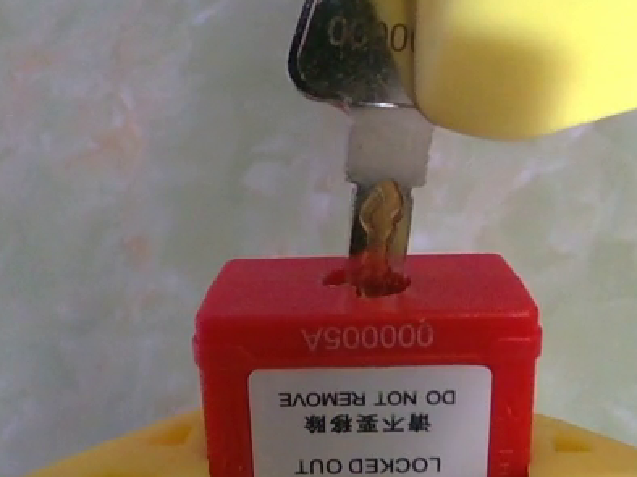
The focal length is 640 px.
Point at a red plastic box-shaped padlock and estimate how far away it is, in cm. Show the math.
Position in the image: (367, 421)
Endpoints: (206, 425), (529, 425)
Size in the image = 529 - 206 = 323 px
Physical size ≈ 3.6 cm
Distance = focal length * physical size / size in the image = 640 * 3.6 / 323 = 7.1 cm
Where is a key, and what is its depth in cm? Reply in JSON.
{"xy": [353, 44], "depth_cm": 7.0}
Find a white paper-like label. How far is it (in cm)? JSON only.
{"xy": [371, 456], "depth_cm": 7.1}
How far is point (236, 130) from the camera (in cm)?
25.5
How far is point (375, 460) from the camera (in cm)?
7.1
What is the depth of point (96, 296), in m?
0.240
